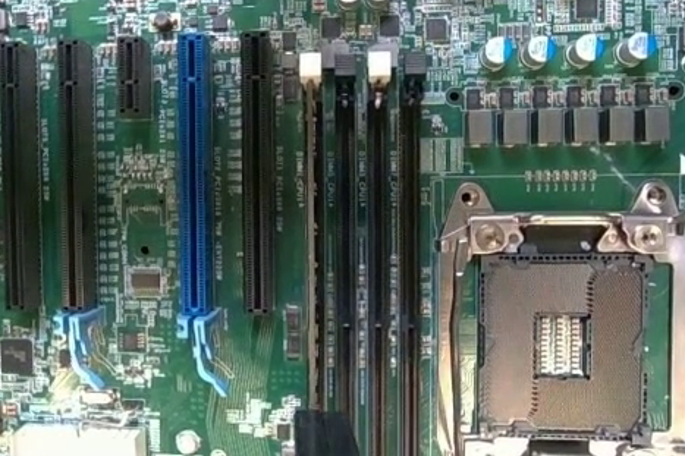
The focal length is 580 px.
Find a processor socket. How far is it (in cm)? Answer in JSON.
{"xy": [565, 343], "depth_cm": 18.2}
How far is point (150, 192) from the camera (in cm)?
19.7
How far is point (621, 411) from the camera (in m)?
0.180
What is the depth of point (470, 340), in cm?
18.5
